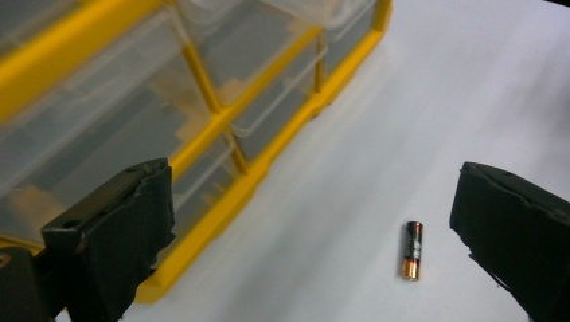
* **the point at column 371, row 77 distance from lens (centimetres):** 35.1
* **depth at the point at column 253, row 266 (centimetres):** 26.1
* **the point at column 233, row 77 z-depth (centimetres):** 18.3
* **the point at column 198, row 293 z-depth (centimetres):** 25.3
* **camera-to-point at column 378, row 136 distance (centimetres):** 31.3
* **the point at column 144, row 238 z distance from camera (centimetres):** 7.5
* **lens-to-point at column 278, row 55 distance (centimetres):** 21.2
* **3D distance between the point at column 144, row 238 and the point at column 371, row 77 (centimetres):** 33.4
